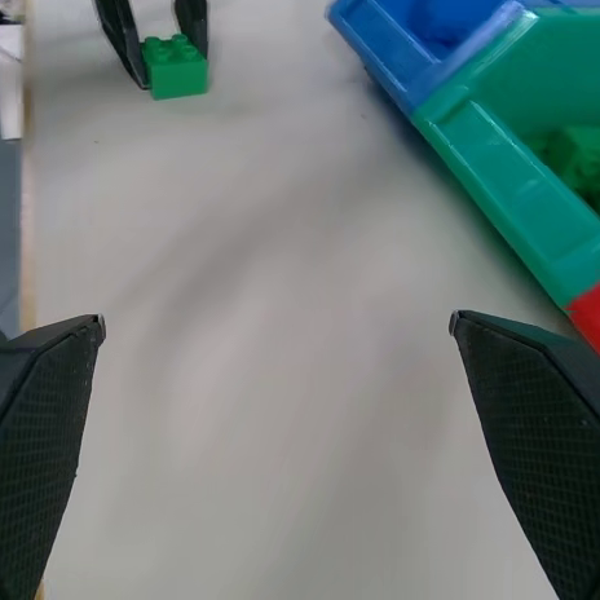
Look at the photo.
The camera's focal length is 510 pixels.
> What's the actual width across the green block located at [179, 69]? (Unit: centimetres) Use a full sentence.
The breadth of the green block located at [179, 69] is about 3.4cm.
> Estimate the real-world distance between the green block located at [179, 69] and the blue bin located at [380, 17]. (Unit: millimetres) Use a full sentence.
The straight-line distance between the green block located at [179, 69] and the blue bin located at [380, 17] is 121mm.
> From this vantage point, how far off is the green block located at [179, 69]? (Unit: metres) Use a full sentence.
From where the picture was taken, the green block located at [179, 69] is about 0.287m away.
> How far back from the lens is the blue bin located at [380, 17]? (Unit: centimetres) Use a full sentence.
Relative to the camera, the blue bin located at [380, 17] sits at a depth of 29.4cm.
